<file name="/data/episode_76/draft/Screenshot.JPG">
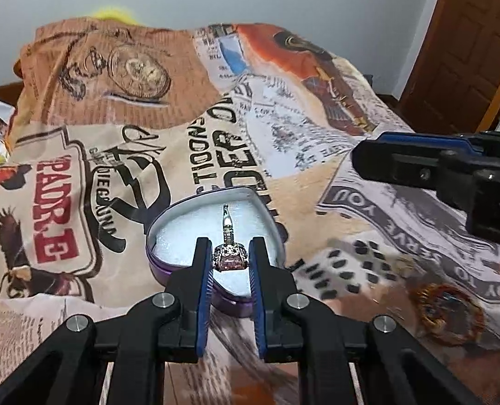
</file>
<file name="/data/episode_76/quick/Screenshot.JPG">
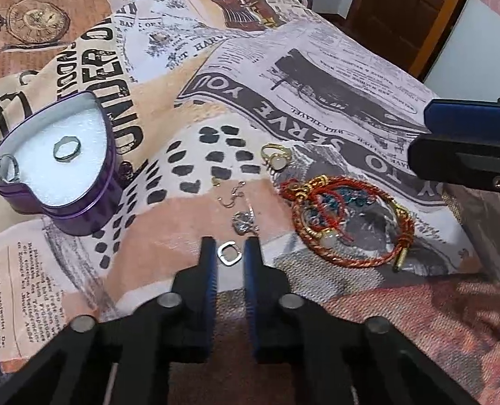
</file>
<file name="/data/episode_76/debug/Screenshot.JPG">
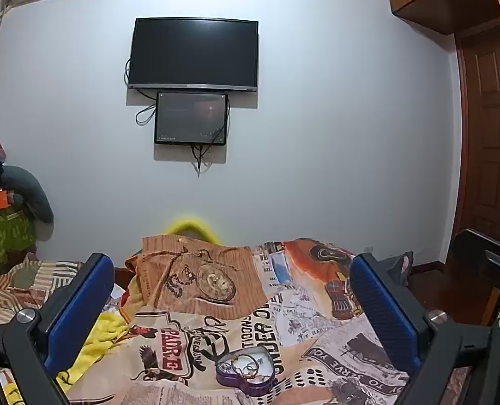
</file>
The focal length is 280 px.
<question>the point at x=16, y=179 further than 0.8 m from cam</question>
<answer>Yes</answer>
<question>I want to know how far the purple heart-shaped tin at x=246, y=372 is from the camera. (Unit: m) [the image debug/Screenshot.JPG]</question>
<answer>Approximately 0.417 m</answer>
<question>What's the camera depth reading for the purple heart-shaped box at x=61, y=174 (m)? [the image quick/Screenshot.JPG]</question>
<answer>Approximately 0.148 m</answer>
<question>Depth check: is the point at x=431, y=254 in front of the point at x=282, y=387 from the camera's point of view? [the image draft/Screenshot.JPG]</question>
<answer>No</answer>
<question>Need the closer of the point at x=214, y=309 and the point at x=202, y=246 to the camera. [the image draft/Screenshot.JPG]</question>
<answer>The point at x=202, y=246</answer>
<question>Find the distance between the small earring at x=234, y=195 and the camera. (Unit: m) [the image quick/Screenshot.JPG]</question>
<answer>Approximately 0.140 m</answer>
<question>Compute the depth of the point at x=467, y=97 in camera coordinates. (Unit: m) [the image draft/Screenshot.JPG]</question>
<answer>Approximately 1.362 m</answer>
